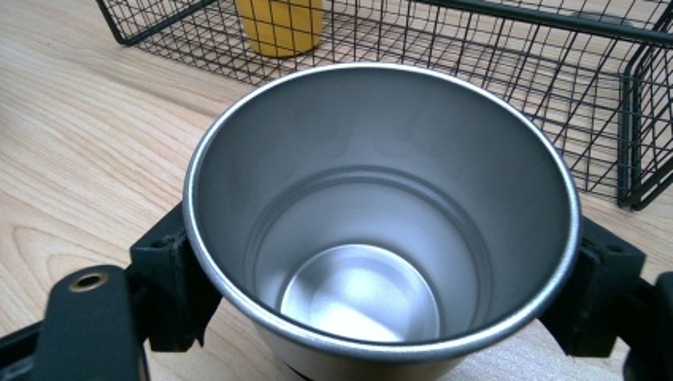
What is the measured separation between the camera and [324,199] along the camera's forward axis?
0.108 m

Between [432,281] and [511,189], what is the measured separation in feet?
0.139

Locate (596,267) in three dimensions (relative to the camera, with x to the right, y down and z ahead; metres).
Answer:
(0.047, 0.014, 0.062)

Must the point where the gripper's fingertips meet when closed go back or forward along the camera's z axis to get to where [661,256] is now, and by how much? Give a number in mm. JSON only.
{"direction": "forward", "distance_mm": 37}

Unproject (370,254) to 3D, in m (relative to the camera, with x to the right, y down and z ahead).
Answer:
(0.012, 0.023, 0.121)

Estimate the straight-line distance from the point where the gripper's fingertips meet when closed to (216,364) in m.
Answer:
0.079

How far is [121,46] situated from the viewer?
0.288 metres

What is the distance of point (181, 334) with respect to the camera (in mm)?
68

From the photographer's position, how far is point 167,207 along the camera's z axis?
0.573 ft

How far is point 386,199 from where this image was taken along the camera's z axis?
109 millimetres

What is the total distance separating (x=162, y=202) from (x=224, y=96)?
94 mm

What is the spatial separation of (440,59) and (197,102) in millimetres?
178

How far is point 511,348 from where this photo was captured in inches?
4.99

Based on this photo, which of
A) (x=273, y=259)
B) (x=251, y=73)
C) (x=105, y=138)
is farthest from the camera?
(x=251, y=73)

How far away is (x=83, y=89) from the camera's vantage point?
24.7 centimetres

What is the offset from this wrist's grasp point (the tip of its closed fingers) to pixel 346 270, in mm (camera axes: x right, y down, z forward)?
(-5, 21, 6)

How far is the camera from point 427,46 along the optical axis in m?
0.272

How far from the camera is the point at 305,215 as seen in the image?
0.108m

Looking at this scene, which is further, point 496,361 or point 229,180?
point 496,361

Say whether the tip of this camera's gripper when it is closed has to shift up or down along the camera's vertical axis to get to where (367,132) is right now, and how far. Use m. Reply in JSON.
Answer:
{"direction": "up", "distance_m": 0.023}

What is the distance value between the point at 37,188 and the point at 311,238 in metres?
0.171

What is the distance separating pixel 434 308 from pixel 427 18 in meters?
0.280

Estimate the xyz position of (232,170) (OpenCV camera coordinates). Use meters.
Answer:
(-0.024, -0.005, 0.081)

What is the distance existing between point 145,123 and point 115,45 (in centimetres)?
12.6

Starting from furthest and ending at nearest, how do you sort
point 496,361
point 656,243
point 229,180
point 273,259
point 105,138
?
point 105,138 → point 656,243 → point 496,361 → point 273,259 → point 229,180

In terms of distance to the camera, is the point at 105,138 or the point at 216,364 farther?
the point at 105,138

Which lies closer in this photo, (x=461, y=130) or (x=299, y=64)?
(x=461, y=130)
